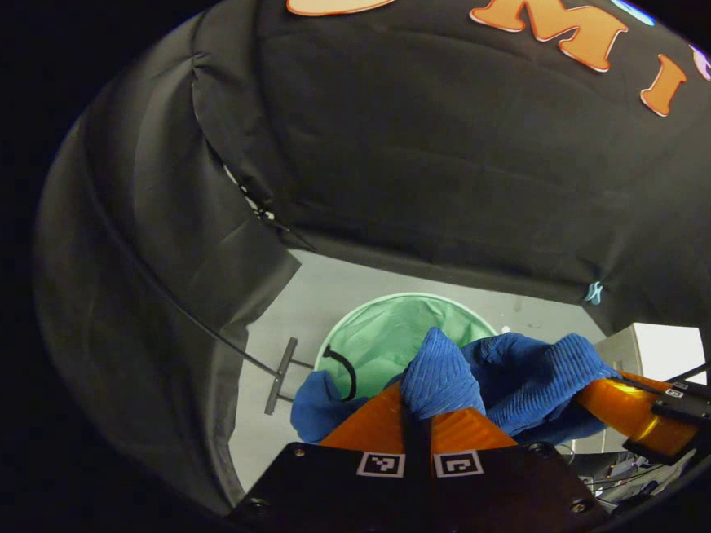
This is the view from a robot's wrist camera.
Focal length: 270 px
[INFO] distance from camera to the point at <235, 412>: 71.8 centimetres
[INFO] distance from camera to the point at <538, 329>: 87.4 centimetres
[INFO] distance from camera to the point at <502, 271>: 93.4 centimetres
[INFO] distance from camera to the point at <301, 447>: 6.8 centimetres
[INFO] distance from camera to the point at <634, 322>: 79.3 centimetres
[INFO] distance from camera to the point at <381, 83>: 45.4 centimetres
